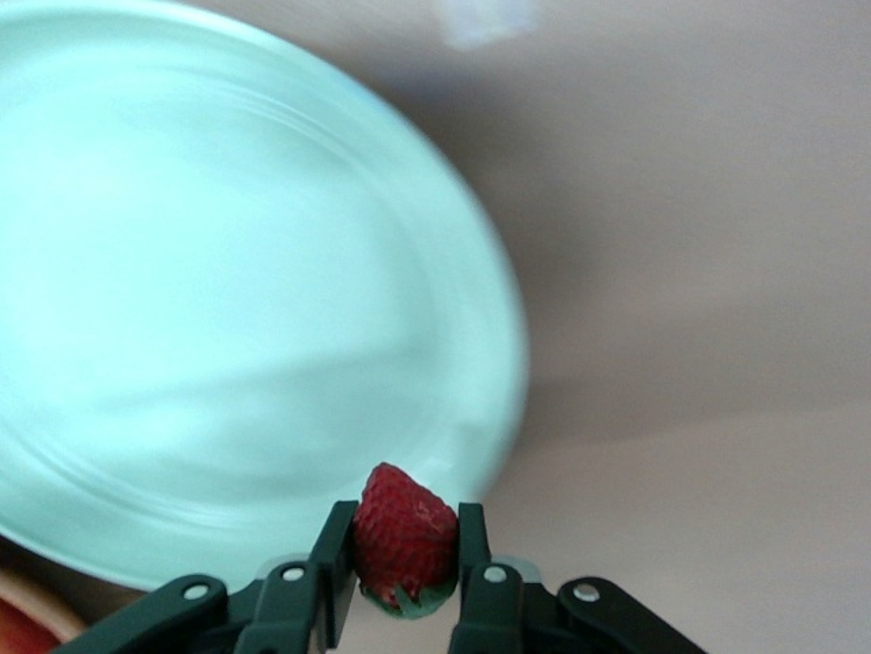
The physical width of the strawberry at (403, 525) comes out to 27 mm.
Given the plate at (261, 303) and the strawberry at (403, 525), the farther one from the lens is the plate.
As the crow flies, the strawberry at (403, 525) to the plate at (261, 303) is 83 mm.
